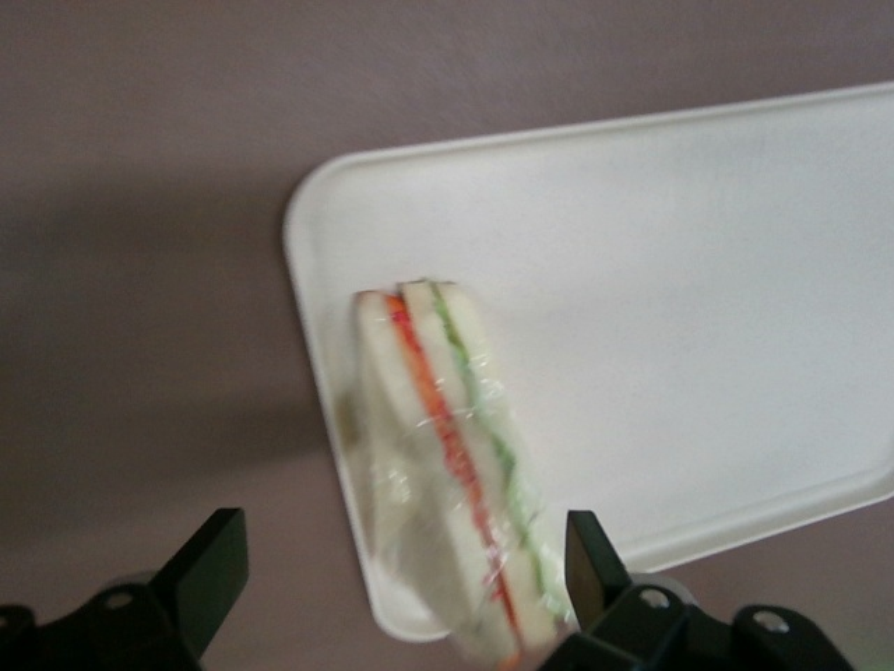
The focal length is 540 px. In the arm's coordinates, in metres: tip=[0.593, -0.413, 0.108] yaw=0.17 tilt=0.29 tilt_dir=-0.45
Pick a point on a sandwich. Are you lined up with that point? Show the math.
Sandwich: at (454, 475)
Spot straight below the gripper: (376, 395)
Offset right in the image ≈ 0.023 m
Offset up in the image ≈ -0.012 m
Image right, in the arm's axes = (cos(yaw), sin(yaw)) = (cos(0.17), sin(0.17)) = (0.986, 0.169)
Image up, in the arm's axes = (-sin(yaw), cos(yaw)) = (-0.169, 0.986)
Move = offset right · image right + offset up · image up = 0.023 · (0.986, 0.169) + (-0.012) · (-0.169, 0.986) = (0.025, -0.008) m
Target = tip + move = (0.593, -0.413) + (0.025, -0.008) = (0.618, -0.421) m
Distance to move = √(0.025² + (-0.008)²) = 0.026 m
Lined up (within 0.02 m)? 0.026 ≥ 0.02, so no
